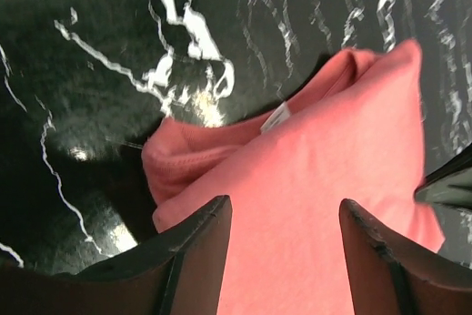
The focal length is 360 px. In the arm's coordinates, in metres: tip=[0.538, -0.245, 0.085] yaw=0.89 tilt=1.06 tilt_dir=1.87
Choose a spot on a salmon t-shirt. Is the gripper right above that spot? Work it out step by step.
Salmon t-shirt: at (349, 142)
Going straight down, the gripper lands at: (234, 195)
Gap right in the picture ~ 0.093 m
Gap up in the picture ~ 0.026 m
Picture right, in the arm's axes = (cos(yaw), sin(yaw)) = (cos(0.89), sin(0.89)) = (0.629, 0.777)
Picture up, in the arm's axes = (-sin(yaw), cos(yaw)) = (-0.777, 0.629)
Move = gap right * picture right + gap up * picture up = 0.093 * (0.629, 0.777) + 0.026 * (-0.777, 0.629) = (0.038, 0.089) m
Goal = tip + move = (0.538, -0.245) + (0.038, 0.089) = (0.576, -0.156) m
Distance to move = sqrt(0.038**2 + 0.089**2) = 0.097 m
Lined up (within 0.02 m)? 0.097 >= 0.02, so no
